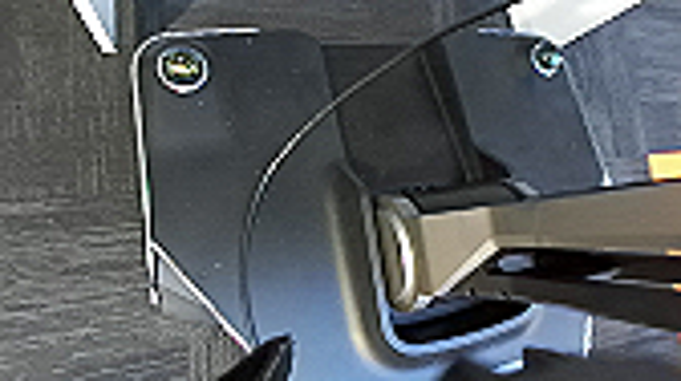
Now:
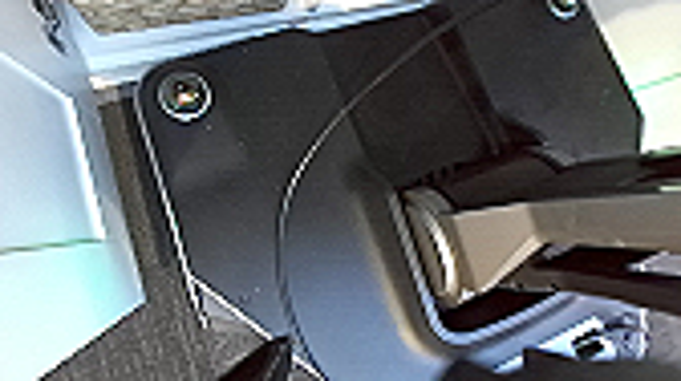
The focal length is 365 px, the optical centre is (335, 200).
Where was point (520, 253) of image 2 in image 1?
[476, 257]
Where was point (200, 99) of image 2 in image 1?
[197, 74]
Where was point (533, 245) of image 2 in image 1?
[489, 249]
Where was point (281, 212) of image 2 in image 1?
[255, 196]
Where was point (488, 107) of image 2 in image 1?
[467, 139]
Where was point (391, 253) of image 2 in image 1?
[355, 255]
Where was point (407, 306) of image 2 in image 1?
[362, 309]
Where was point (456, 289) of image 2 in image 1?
[412, 294]
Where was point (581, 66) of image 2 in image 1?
[555, 120]
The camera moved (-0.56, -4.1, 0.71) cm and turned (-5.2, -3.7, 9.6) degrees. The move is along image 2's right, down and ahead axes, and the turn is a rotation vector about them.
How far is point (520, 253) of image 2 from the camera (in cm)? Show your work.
Match in image 1: (476, 257)
Lens distortion: small
Corrected for the turn = (476, 257) rotated by (5.2, 3.7, -9.6) degrees = (508, 198)
Disparity in y = 198 − 253 = -55 px
Pixels from centre = 198 − 200 = -2 px
Depth = (focal length × move down − pixels from centre × move ahead) ÷ disparity = (365 × (-4.1) − (-2) × 0.71) ÷ (-55) = (-1496.5 − (-1.42)) ÷ (-55) = -1495.08 ÷ (-55) = 27.2 cm
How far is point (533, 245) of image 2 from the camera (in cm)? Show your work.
Match in image 1: (489, 249)
Lens distortion: small
Corrected for the turn = (489, 249) rotated by (5.2, 3.7, -9.6) degrees = (520, 188)
Disparity in y = 188 − 245 = -57 px
Pixels from centre = 188 − 200 = -12 px
Depth = (focal length × move down − pixels from centre × move ahead) ÷ disparity = (365 × (-4.1) − (-12) × 0.71) ÷ (-57) = (-1496.5 − (-8.52)) ÷ (-57) = -1487.98 ÷ (-57) = 26.1 cm
